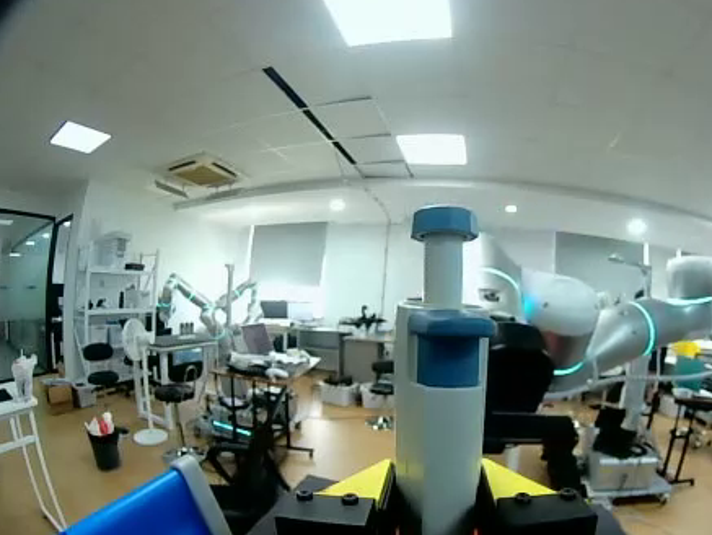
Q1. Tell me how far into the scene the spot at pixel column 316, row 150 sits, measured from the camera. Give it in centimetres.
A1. Around 333.3 centimetres.

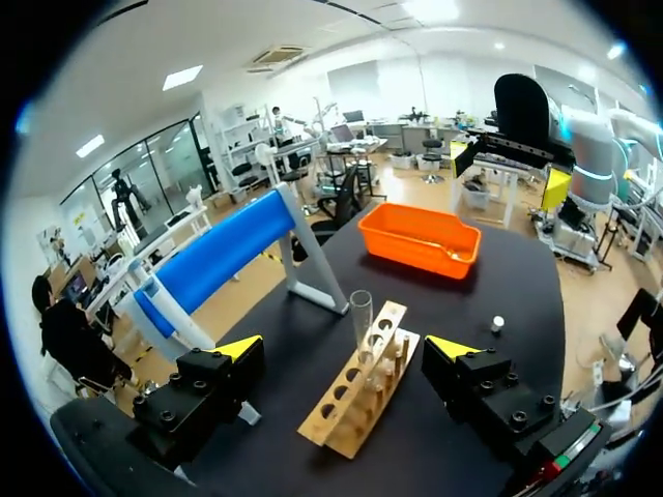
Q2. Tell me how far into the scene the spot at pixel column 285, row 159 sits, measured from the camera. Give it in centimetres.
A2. Around 282.3 centimetres.

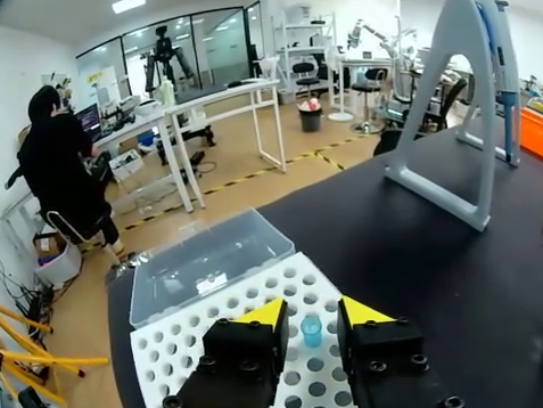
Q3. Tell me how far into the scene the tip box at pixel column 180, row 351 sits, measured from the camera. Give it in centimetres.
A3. Around 10.7 centimetres.

